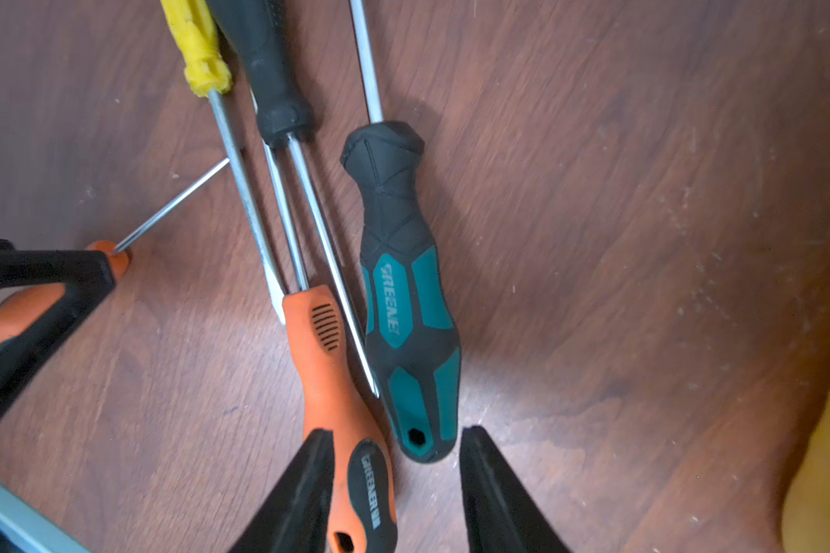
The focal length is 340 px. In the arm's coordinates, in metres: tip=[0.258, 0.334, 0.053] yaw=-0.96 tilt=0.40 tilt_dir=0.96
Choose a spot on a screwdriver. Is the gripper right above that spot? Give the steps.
Screwdriver: at (411, 330)
Where the gripper would land: (409, 419)
Gap right in the image ≈ 0.000 m
Gap up in the image ≈ 0.027 m
Image right, in the arm's axes = (cos(yaw), sin(yaw)) = (cos(-0.96), sin(-0.96)) = (0.574, -0.819)
Image up, in the arm's axes = (-sin(yaw), cos(yaw)) = (0.819, 0.574)
Move = gap right × image right + gap up × image up = 0.000 × (0.574, -0.819) + 0.027 × (0.819, 0.574) = (0.022, 0.015) m
Target = tip + move = (0.258, 0.334) + (0.022, 0.015) = (0.280, 0.349) m
Length of the move = √(0.022² + 0.015²) = 0.027 m
Lined up (within 0.02 m)? 0.027 ≥ 0.02, so no
